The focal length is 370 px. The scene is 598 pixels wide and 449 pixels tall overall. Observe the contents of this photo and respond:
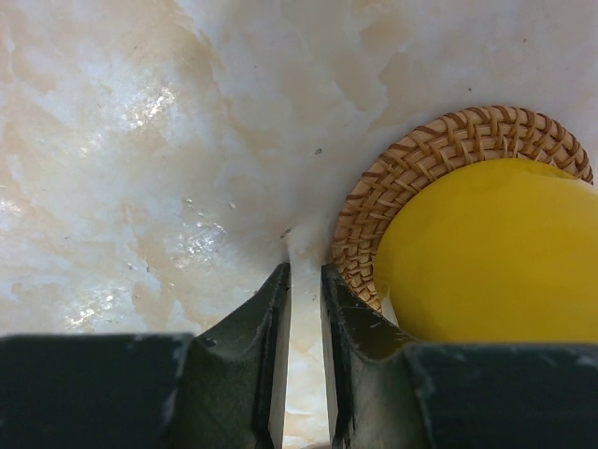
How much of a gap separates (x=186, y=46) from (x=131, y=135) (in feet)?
0.107

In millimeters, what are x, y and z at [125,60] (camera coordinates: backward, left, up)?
(-102, 50, 47)

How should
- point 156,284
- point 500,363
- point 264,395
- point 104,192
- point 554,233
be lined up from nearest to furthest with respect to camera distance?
1. point 500,363
2. point 264,395
3. point 554,233
4. point 104,192
5. point 156,284

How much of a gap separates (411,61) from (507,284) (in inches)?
2.84

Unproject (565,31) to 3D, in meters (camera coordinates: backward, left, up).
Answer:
(-0.115, -0.084, 0.062)

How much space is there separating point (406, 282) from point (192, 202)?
0.254ft

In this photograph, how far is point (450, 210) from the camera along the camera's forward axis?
0.374 ft

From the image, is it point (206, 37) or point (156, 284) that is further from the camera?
point (156, 284)

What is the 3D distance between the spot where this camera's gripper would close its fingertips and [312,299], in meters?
0.021

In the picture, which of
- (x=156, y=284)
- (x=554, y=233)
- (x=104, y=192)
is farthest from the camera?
(x=156, y=284)

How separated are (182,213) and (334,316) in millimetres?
70

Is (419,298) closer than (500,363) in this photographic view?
No

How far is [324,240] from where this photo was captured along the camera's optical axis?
0.480ft

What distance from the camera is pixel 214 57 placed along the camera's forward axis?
105 millimetres

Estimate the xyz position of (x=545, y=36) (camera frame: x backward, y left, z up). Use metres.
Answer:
(-0.115, -0.077, 0.060)

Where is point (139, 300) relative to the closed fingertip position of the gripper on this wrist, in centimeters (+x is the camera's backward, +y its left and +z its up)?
(-0.1, 6.9, -1.2)

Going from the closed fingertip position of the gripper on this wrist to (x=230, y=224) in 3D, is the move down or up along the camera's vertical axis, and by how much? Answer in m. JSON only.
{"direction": "up", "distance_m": 0.020}

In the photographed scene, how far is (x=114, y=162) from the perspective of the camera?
11.7 centimetres

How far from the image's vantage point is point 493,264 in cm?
9.7

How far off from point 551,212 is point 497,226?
15mm

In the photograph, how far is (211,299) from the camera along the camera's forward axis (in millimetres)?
155

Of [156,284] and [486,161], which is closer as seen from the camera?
[486,161]

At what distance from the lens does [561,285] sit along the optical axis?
8.8 centimetres

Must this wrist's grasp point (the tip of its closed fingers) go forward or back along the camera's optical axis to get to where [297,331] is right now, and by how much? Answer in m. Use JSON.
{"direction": "forward", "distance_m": 0.024}

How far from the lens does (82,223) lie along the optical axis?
0.418 ft

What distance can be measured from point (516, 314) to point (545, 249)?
2.0 centimetres

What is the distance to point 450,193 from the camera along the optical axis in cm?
11.9
